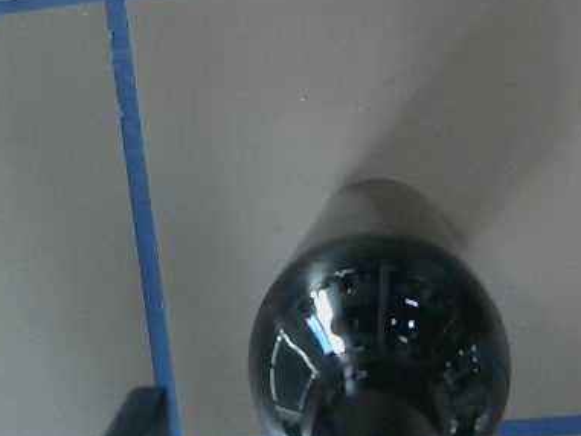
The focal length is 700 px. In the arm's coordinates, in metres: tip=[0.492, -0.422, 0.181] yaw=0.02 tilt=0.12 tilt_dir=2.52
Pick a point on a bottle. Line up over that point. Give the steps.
Bottle: at (377, 345)
Spot straight below the gripper: (378, 397)
Error right in the image ~ -0.001 m
Error up in the image ~ 0.007 m
Image right, in the arm's axes = (cos(yaw), sin(yaw)) = (cos(0.02), sin(0.02)) = (1.000, 0.020)
Image up, in the arm's axes = (-sin(yaw), cos(yaw)) = (-0.020, 1.000)
Move = error right * image right + error up * image up = -0.001 * (1.000, 0.020) + 0.007 * (-0.020, 1.000) = (-0.001, 0.007) m
New position = tip + move = (0.492, -0.422) + (-0.001, 0.007) = (0.491, -0.415) m
Length of the move = sqrt((-0.001)**2 + 0.007**2) = 0.007 m
Lined up before moving (within 0.02 m)? 0.007 < 0.02, so yes
